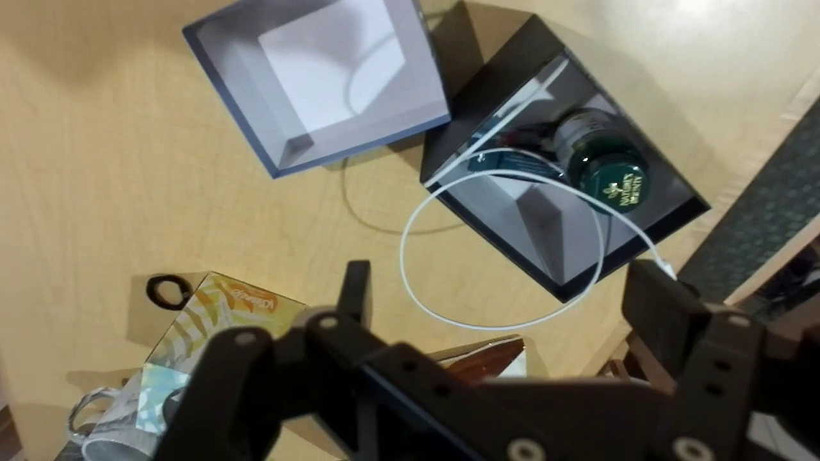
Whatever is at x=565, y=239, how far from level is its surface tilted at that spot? 90°
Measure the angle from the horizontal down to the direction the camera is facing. 56°
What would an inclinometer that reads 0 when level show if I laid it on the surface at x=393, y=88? 1°
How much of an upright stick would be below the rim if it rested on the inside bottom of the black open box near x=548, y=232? 10.4 cm
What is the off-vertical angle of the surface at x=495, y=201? 1°
